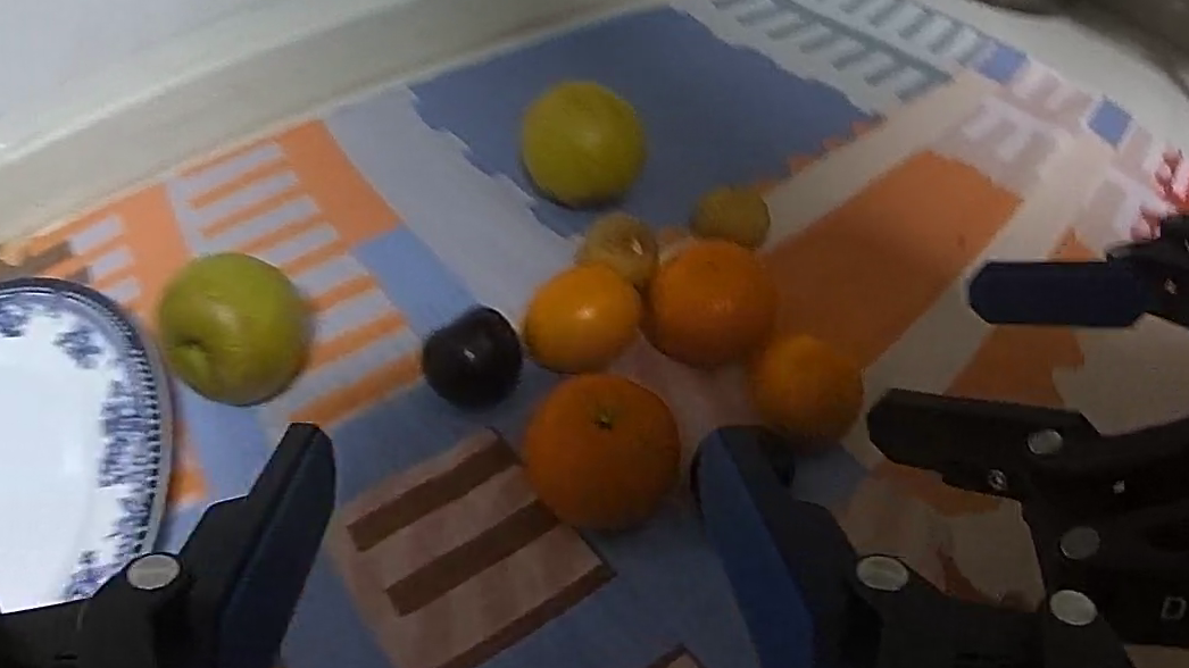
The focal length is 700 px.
> Swinging the camera left or right would put the green apple farther from the centre of view. Which is it?
right
> If you walked around to the far side and faced the camera, would the green apple be on your right or left relative to the yellow-green fruit at [584, 142]?
right
> To make 'the yellow-green fruit at [584, 142] is ___ the camera than the large orange at [601, 452]' false, which would you put in the blank, closer to or farther from?
closer to
